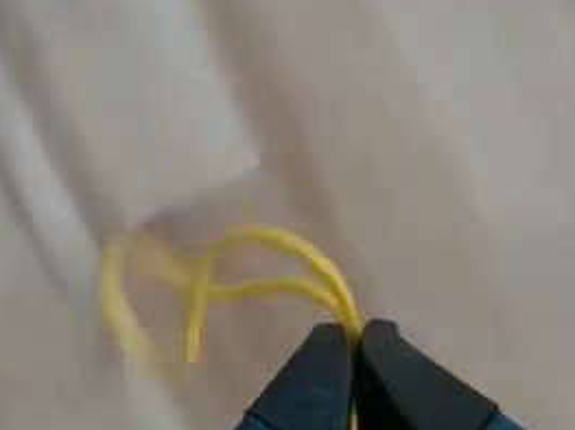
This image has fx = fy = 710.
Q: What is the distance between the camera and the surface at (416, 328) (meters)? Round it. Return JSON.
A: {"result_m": 0.17}
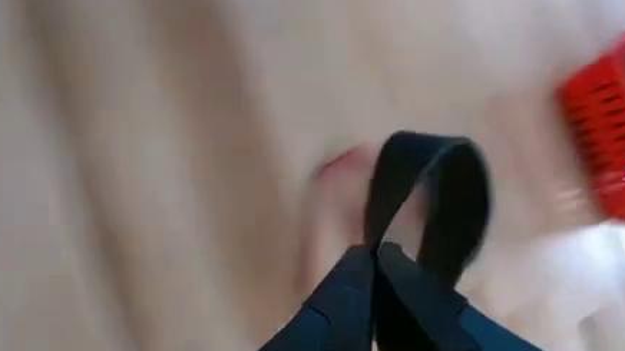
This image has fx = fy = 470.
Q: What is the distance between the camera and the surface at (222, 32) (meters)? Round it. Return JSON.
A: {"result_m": 0.22}
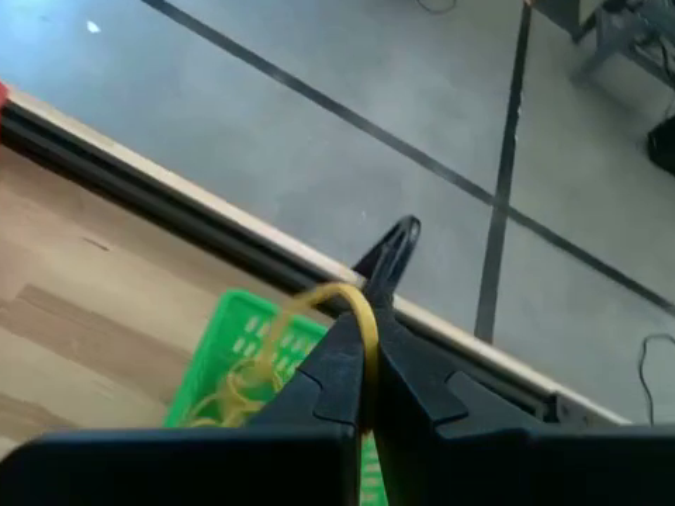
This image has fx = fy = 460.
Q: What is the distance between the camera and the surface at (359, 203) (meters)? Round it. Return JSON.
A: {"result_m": 1.61}
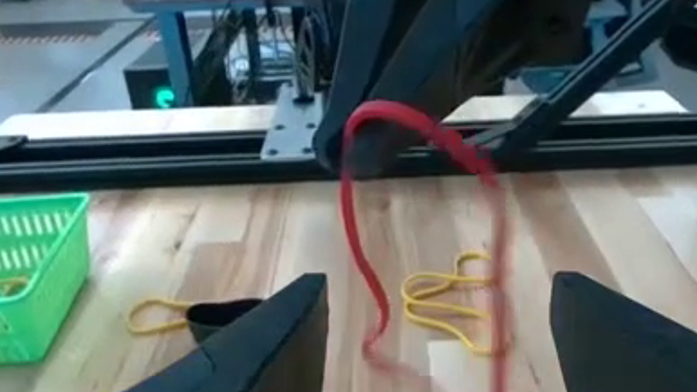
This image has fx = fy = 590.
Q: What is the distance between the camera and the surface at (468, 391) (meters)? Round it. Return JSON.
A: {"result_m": 0.31}
